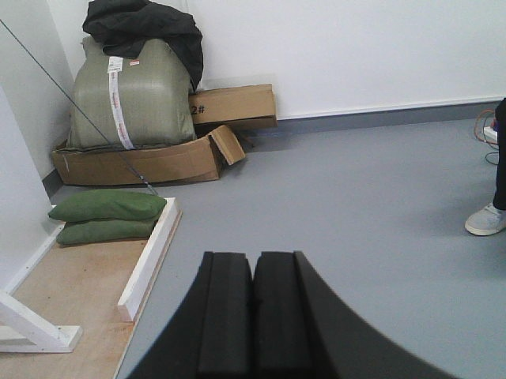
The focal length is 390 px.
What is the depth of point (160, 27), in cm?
203.2
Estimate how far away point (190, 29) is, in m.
2.069
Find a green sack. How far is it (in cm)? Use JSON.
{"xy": [96, 204], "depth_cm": 164.8}
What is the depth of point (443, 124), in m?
2.378
